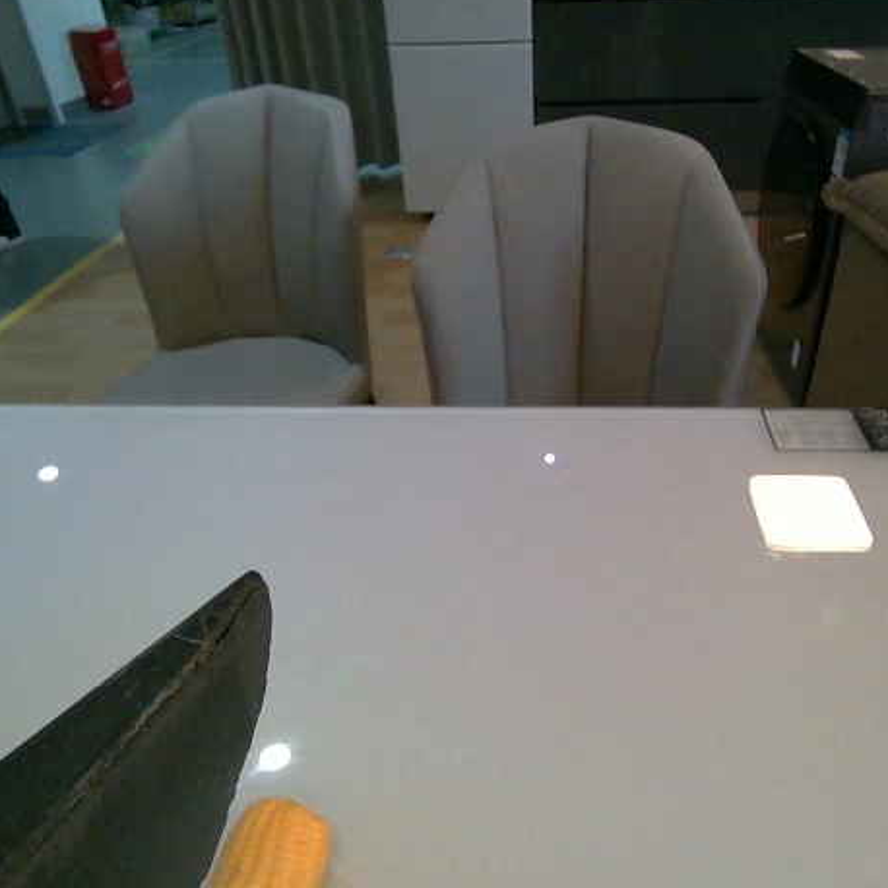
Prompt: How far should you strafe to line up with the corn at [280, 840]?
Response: 0.134 meters left

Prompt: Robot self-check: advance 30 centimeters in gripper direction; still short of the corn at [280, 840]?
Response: no

